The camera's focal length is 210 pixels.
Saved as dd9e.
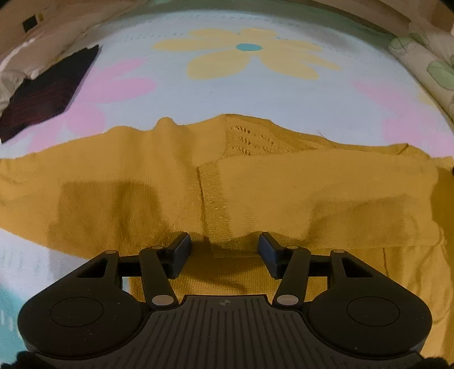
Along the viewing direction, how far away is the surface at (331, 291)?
approximately 0.062 m

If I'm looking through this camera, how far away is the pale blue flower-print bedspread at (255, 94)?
approximately 0.231 m

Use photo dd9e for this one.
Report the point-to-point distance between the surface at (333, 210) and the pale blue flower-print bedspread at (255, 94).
approximately 0.164 m

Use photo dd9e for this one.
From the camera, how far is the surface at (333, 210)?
approximately 0.143 m

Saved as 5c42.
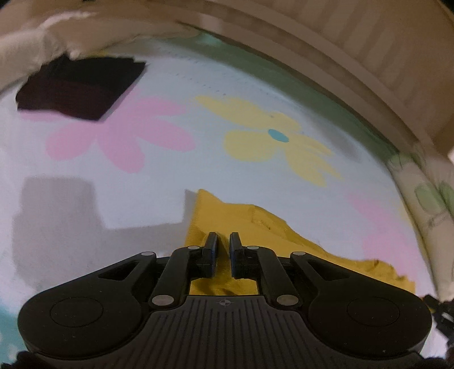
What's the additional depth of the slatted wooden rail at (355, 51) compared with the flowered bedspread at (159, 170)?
approximately 0.374 m

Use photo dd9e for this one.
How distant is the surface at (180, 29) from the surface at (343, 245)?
approximately 0.496 m

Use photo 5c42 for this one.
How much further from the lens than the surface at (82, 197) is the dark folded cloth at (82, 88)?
approximately 0.083 m

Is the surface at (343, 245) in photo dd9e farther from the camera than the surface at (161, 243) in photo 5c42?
no

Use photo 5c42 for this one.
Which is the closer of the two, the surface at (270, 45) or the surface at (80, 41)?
the surface at (80, 41)

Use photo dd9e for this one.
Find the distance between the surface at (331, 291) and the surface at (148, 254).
approximately 0.082 m

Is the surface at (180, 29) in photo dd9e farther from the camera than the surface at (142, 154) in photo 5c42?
yes

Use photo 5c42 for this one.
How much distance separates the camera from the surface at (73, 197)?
approximately 0.165 m

